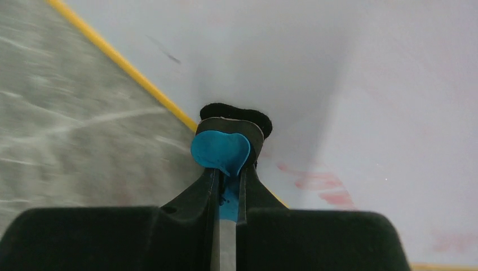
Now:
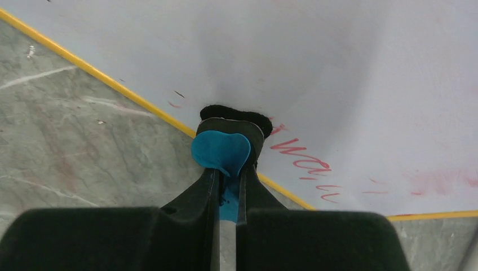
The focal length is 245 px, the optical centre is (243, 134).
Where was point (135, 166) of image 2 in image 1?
hidden
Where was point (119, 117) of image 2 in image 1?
[183, 157]
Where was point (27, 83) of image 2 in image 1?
[113, 120]
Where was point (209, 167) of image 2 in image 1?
on the gripper
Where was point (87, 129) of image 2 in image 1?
[151, 165]
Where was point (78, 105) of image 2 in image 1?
[150, 143]
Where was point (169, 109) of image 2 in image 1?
hidden
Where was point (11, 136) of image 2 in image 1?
[85, 165]
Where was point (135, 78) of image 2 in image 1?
hidden
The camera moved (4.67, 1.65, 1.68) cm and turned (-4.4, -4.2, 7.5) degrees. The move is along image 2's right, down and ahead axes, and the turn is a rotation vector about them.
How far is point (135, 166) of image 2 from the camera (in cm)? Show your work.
Same point in image 1: hidden, so can't triangulate
Estimated depth: about 15.5 cm
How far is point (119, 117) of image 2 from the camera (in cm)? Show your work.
Same point in image 1: (183, 157)
Lens distortion: small
With the camera's turn undone = (183, 157) rotated by (4.4, 4.2, -7.5) degrees = (204, 144)
Disparity in x = 204 - 119 = 85 px
Pixels from centre = 204 - 243 = -39 px
Depth = (focal length * move right - pixels from centre * move ahead) / disparity = (245 * 4.67 - (-39) * 1.68) / 85 = (1144.15 - (-65.52)) / 85 = 1209.67 / 85 = 14.2 cm
